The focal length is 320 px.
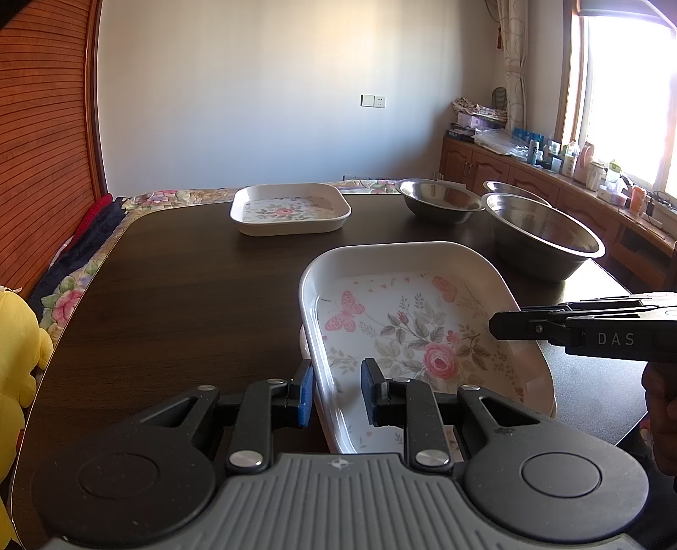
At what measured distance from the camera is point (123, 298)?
0.245m

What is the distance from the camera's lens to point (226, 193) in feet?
4.224

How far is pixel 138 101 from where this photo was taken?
143.8 centimetres

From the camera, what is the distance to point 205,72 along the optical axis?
58.13 inches

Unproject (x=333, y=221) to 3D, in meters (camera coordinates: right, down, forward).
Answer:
(-0.010, -0.083, 0.351)

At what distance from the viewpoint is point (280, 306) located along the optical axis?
0.828ft

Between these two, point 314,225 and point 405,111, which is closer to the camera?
point 314,225

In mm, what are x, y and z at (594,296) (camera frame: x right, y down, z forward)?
(317, 2, 302)

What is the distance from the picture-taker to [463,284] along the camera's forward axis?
21.9 centimetres

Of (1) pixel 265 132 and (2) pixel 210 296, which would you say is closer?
(2) pixel 210 296

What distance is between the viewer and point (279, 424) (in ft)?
0.309

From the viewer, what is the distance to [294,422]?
0.312ft

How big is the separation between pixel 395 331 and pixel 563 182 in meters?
1.543

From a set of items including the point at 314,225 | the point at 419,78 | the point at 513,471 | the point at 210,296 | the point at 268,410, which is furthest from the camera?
the point at 419,78

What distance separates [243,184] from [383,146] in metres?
1.016

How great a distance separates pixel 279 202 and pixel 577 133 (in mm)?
2013

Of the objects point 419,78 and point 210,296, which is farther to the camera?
point 419,78

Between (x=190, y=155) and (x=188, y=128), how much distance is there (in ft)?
0.609

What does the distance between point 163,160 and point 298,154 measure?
92.9 centimetres

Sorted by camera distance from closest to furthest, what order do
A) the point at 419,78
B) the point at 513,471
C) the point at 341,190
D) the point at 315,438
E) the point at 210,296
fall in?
the point at 513,471
the point at 315,438
the point at 210,296
the point at 341,190
the point at 419,78

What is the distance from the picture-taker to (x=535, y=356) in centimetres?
16.7

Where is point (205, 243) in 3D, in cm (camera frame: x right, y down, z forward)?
(-15.5, -5.8, 33.3)

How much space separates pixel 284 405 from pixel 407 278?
14.1cm
